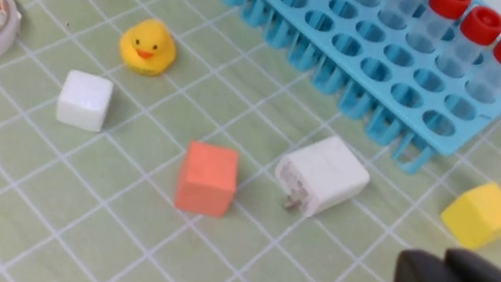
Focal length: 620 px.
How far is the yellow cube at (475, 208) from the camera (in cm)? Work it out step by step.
True size ≈ 4.2 cm
Edge pixels: (464, 193), (497, 237)
Apparent size = √((497 - 464)² + (237 - 193)²) = 55 px
Depth = focal length × true size / apparent size = 620 × 4.2 / 55 = 47.3 cm
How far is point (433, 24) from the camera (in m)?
0.55
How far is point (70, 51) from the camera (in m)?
0.54
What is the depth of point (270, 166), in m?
0.51
